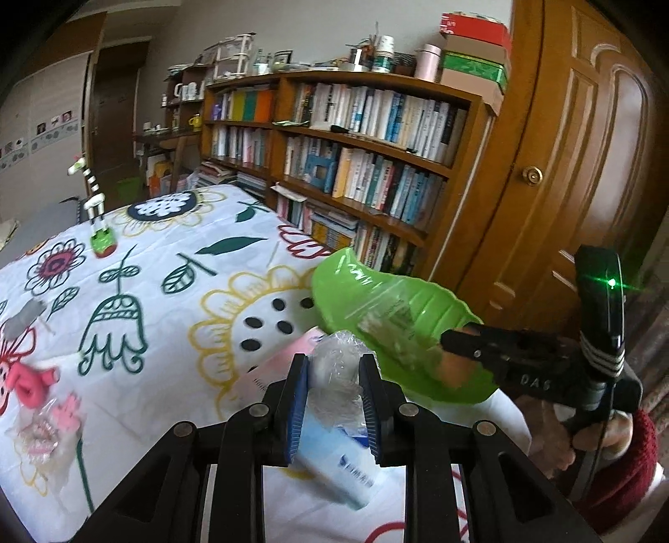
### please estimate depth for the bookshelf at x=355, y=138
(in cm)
80

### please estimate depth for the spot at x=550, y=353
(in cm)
13

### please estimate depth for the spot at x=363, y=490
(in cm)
12

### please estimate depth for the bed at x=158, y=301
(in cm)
25

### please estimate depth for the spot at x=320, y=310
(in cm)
23

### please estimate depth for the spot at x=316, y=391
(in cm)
12

